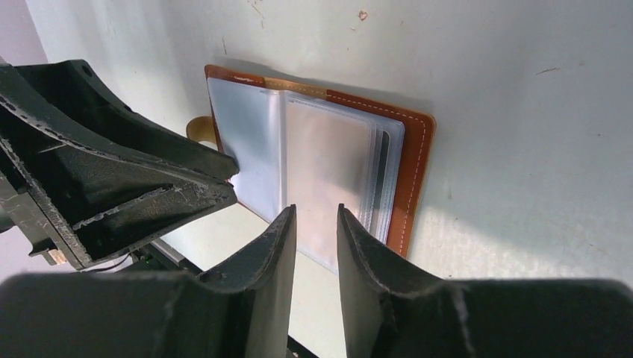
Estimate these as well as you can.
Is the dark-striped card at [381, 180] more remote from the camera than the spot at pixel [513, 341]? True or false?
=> true
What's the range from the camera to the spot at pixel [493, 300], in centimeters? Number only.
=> 3.2
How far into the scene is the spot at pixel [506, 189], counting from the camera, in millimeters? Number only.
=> 124
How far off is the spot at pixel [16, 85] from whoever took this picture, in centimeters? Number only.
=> 14.1
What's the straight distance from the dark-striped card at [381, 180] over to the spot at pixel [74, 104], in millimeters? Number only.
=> 191
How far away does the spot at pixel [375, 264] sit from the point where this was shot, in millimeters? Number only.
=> 84
